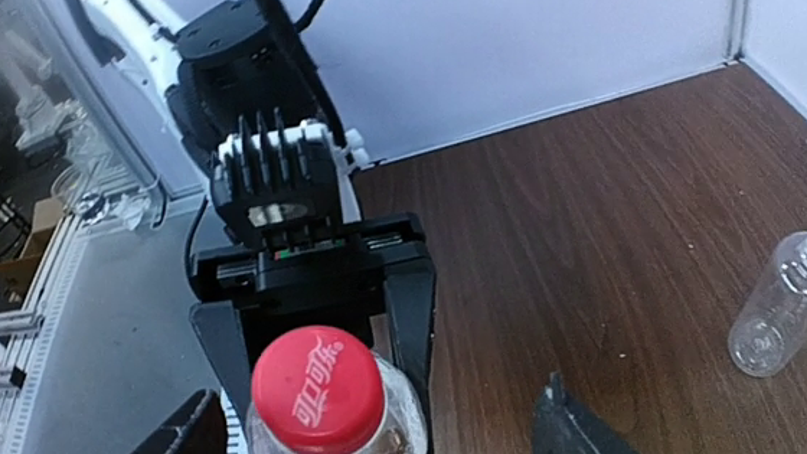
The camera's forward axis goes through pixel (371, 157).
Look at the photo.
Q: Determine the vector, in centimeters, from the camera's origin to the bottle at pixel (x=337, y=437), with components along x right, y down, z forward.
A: (-0.7, 5.8, 9.1)
